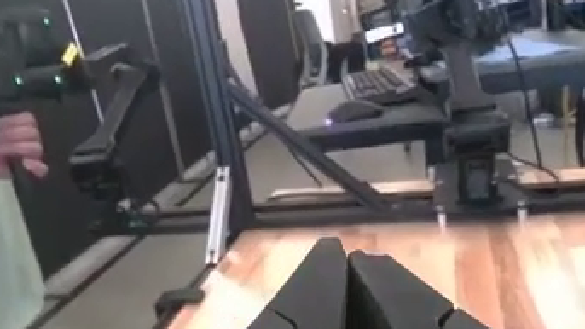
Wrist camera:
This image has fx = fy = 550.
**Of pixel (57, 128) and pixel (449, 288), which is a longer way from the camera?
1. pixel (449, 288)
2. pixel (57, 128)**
2. pixel (57, 128)

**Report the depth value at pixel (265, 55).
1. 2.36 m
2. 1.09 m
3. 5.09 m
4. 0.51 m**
3. 5.09 m

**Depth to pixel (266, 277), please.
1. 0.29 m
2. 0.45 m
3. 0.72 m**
3. 0.72 m

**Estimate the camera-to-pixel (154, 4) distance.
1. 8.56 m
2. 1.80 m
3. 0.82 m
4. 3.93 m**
4. 3.93 m

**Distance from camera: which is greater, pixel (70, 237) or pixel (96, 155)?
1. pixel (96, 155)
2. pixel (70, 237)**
2. pixel (70, 237)

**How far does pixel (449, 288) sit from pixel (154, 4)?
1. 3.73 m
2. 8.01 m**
1. 3.73 m

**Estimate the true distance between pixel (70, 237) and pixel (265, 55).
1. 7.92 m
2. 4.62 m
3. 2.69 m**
3. 2.69 m

